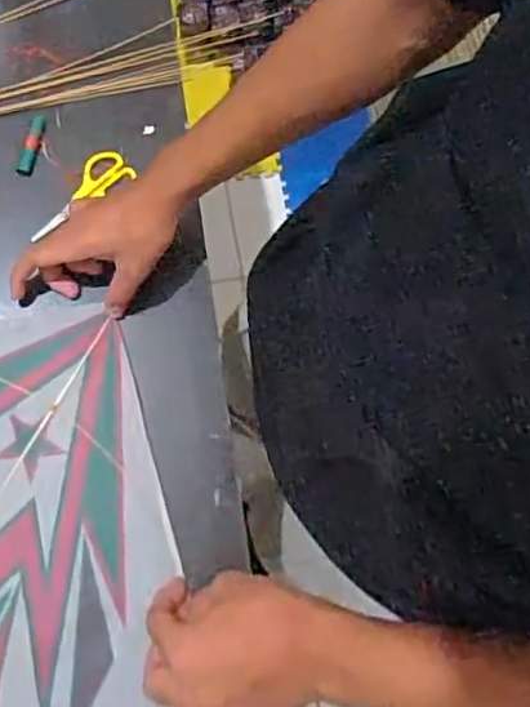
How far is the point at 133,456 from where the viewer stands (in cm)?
63.6

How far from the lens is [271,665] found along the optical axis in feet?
1.703

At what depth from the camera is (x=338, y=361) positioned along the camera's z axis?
507 mm

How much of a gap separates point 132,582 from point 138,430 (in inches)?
4.45

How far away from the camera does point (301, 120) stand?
0.482 m

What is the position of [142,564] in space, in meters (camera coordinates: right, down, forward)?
(-0.102, 0.157, 0.622)

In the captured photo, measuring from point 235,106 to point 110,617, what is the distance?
15.84 inches

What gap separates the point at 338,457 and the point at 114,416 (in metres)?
0.214

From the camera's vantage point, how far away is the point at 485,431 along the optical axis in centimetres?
45.6

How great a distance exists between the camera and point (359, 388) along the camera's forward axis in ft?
1.639

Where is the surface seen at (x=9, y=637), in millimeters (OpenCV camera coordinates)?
(-200, 208, 600)

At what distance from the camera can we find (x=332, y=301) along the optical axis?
49.7 cm

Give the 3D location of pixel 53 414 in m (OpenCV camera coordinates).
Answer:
(-0.181, 0.047, 0.623)

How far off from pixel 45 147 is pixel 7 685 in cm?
44.7

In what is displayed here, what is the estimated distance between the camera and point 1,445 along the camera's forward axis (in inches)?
24.19

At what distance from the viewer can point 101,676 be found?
60.6 centimetres
